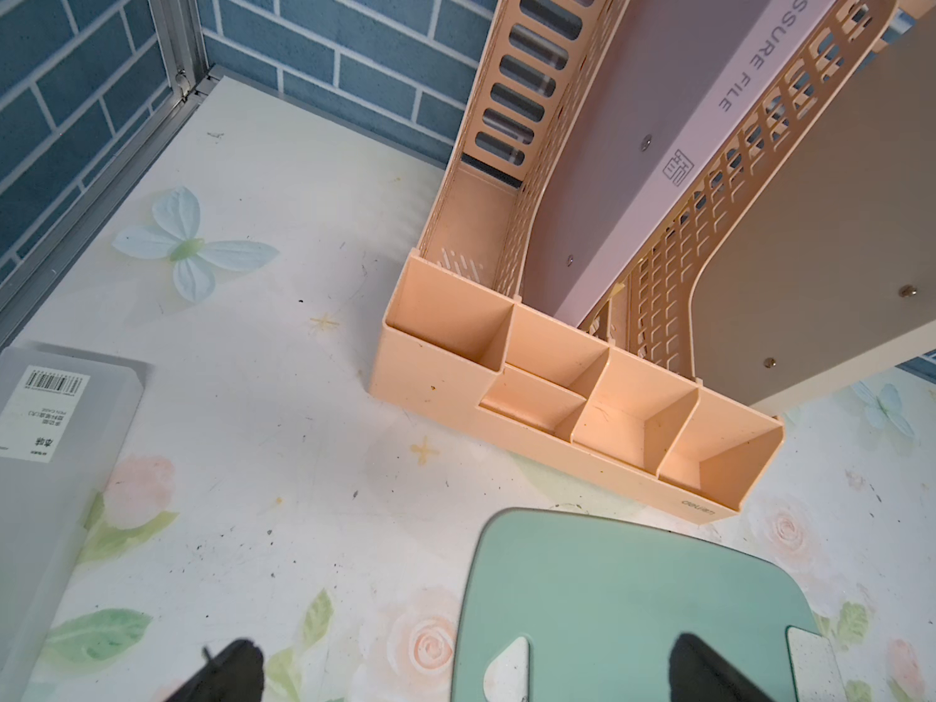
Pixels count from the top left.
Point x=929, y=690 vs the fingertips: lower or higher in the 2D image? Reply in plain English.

In the 2D image, point x=929, y=690 appears lower than the fingertips.

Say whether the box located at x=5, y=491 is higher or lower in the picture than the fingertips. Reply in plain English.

In the picture, the box located at x=5, y=491 appears higher than the fingertips.

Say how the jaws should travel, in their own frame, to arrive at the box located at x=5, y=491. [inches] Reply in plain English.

The hand-frame displacement from the fingertips to the box located at x=5, y=491 is 10.1 inches left, 2.3 inches down and 5.0 inches forward.

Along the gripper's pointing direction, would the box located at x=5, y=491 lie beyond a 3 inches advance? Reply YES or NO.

YES.

